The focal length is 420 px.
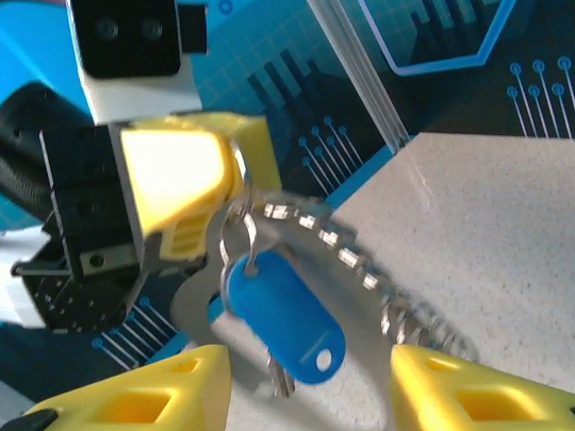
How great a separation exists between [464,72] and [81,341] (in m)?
0.826

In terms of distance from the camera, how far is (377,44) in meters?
0.816

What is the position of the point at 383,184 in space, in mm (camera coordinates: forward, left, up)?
(816, -190, 61)

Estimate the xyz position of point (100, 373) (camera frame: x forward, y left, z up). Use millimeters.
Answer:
(794, 350, -296)

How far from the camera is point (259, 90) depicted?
818 millimetres

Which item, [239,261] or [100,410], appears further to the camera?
[239,261]

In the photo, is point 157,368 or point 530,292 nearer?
point 157,368

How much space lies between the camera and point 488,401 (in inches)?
2.77

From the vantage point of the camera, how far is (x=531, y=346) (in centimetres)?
40.7

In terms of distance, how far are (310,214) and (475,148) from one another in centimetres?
69.4

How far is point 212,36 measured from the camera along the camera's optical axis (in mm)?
764

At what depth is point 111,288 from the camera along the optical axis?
0.284 m

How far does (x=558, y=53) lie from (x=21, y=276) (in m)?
0.650

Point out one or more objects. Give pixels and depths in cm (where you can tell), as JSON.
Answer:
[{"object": "key", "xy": [281, 318], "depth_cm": 13.0}, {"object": "keyring", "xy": [190, 308]}, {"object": "chain", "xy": [355, 260]}]

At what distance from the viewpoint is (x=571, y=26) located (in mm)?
502

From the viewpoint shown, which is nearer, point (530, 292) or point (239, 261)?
point (239, 261)

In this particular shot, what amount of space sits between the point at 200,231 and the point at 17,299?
0.212m

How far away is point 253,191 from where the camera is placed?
12.7cm
